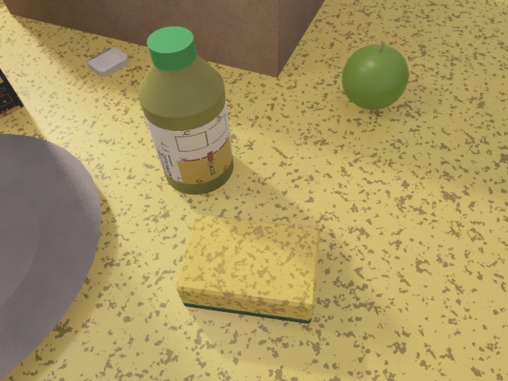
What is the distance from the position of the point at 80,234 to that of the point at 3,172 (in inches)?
4.40

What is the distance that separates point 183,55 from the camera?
25.5cm

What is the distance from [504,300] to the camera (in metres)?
0.28

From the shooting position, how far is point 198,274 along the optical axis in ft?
0.86

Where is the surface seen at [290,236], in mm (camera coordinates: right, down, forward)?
(26, 32, 278)

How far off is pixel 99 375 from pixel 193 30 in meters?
0.34

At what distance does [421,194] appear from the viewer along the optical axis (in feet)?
1.10

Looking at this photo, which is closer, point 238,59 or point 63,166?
point 63,166

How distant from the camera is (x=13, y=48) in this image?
0.48 m

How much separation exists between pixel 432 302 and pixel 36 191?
0.33 metres

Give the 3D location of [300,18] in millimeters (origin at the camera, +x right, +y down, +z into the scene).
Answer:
(52, -191, 446)

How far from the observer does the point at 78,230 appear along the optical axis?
1.021 feet

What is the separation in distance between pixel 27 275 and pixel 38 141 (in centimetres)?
13.2

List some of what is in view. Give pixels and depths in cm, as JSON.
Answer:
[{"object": "bottle", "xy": [186, 113], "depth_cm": 27.2}, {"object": "plug", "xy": [108, 62], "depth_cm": 44.4}]

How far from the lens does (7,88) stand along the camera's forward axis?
0.40 m

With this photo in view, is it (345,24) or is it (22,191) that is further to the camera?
(345,24)

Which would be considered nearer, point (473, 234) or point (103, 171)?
point (473, 234)

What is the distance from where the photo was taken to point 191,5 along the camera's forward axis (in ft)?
1.33
